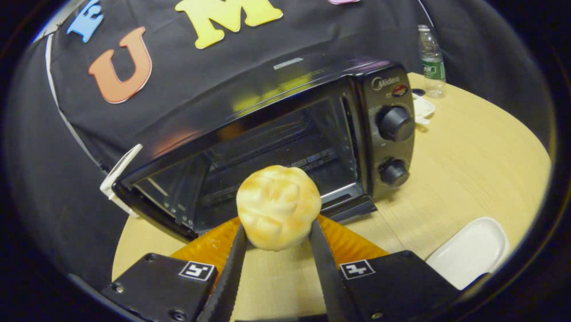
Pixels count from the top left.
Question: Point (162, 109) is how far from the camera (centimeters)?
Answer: ~56.3 cm

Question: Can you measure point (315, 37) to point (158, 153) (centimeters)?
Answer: ~67.8 cm

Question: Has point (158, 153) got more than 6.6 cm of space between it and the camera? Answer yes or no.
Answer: yes

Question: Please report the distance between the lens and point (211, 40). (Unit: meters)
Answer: ~0.487 m

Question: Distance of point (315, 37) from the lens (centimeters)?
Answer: ~53.0 cm

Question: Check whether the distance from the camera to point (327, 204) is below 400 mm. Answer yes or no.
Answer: yes

